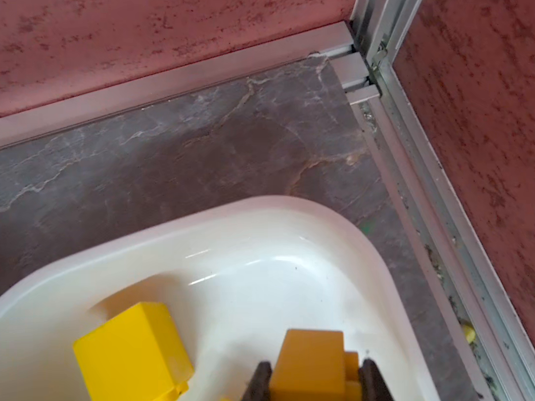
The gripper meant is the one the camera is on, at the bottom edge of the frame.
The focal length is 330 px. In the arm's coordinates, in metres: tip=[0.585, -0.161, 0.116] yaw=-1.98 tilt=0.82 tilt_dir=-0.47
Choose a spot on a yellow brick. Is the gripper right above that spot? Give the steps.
Yellow brick: at (305, 398)
Spot straight below the gripper: (305, 383)
Gap right in the image ≈ -0.001 m
Gap up in the image ≈ 0.001 m
Image right, in the arm's axes = (cos(yaw), sin(yaw)) = (cos(-1.98), sin(-1.98)) = (-0.398, -0.917)
Image up, in the arm's axes = (-sin(yaw), cos(yaw)) = (0.917, -0.398)
Move = gap right × image right + gap up × image up = -0.001 × (-0.398, -0.917) + 0.001 × (0.917, -0.398) = (0.001, 0.001) m
Target = tip + move = (0.585, -0.161) + (0.001, 0.001) = (0.586, -0.160) m
Length of the move = √(0.001² + 0.001²) = 0.001 m
Lined up (within 0.02 m)? 0.001 < 0.02, so yes
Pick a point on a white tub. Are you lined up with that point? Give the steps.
White tub: at (232, 241)
Spot straight below the gripper: (305, 383)
Gap right in the image ≈ -0.031 m
Gap up in the image ≈ 0.050 m
Image right, in the arm's axes = (cos(yaw), sin(yaw)) = (cos(-1.98), sin(-1.98)) = (-0.398, -0.917)
Image up, in the arm's axes = (-sin(yaw), cos(yaw)) = (0.917, -0.398)
Move = gap right × image right + gap up × image up = -0.031 × (-0.398, -0.917) + 0.050 × (0.917, -0.398) = (0.058, 0.009) m
Target = tip + move = (0.585, -0.161) + (0.058, 0.009) = (0.643, -0.152) m
Length of the move = √(0.058² + 0.009²) = 0.059 m
Lined up (within 0.02 m)? 0.059 ≥ 0.02, so no
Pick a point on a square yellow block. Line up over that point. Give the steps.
Square yellow block: at (129, 363)
Spot straight below the gripper: (305, 383)
Gap right in the image ≈ -0.072 m
Gap up in the image ≈ 0.000 m
Image right, in the arm's axes = (cos(yaw), sin(yaw)) = (cos(-1.98), sin(-1.98)) = (-0.398, -0.917)
Image up, in the arm's axes = (-sin(yaw), cos(yaw)) = (0.917, -0.398)
Move = gap right × image right + gap up × image up = -0.072 × (-0.398, -0.917) + 0.000 × (0.917, -0.398) = (0.029, 0.066) m
Target = tip + move = (0.585, -0.161) + (0.029, 0.066) = (0.614, -0.095) m
Length of the move = √(0.029² + 0.066²) = 0.072 m
Lined up before moving (within 0.02 m)? 0.072 ≥ 0.02, so no
